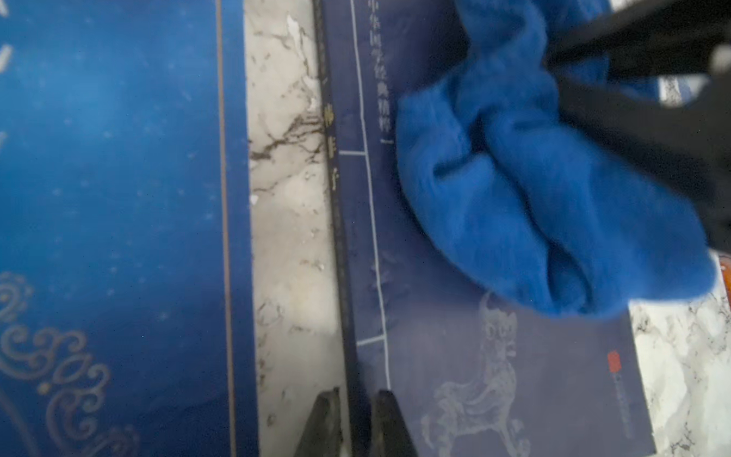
How far does the camera sit from pixel (702, 381)?
approx. 26.7 cm

Let me know how far beyond pixel (376, 442) pixel (488, 82) sits along the viewing direction.
approx. 2.6 cm

Pixel (368, 55) — depth?
approx. 10.9 cm

Estimate the camera's range to pixel (0, 257).
approx. 6.1 cm

